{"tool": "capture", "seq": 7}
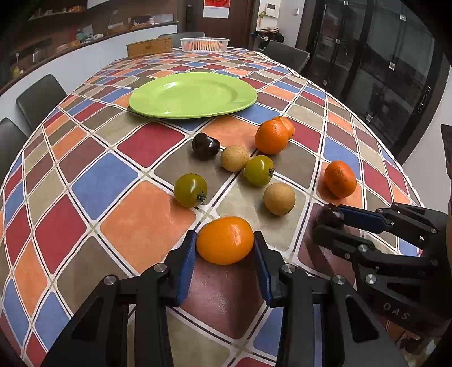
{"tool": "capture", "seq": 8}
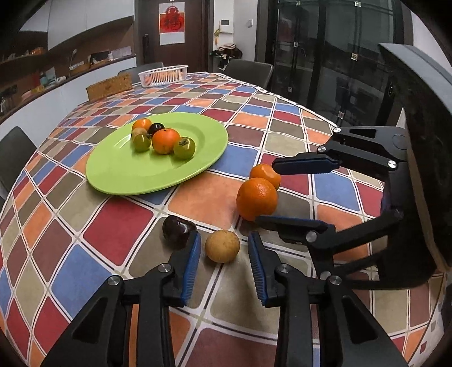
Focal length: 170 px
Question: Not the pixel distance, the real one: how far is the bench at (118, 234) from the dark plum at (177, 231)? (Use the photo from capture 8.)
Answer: 68 millimetres

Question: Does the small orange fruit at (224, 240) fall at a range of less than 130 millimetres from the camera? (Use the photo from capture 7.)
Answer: yes

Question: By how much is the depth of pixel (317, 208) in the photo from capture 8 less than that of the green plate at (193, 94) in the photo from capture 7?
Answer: 94 millimetres

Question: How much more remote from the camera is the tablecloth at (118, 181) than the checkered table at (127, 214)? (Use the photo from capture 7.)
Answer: 21 millimetres

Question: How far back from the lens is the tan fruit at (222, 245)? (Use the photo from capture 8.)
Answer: 121 millimetres

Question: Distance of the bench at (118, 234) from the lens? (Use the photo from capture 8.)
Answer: 144 millimetres

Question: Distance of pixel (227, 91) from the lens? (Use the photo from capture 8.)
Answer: 517 millimetres

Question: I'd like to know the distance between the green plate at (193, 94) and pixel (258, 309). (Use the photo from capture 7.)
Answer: 313 millimetres

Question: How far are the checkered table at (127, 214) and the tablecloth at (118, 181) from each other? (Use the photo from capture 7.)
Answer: 44 millimetres

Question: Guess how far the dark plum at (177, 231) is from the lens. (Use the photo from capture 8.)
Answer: 131 millimetres

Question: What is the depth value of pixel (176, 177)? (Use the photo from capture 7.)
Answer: 160 millimetres

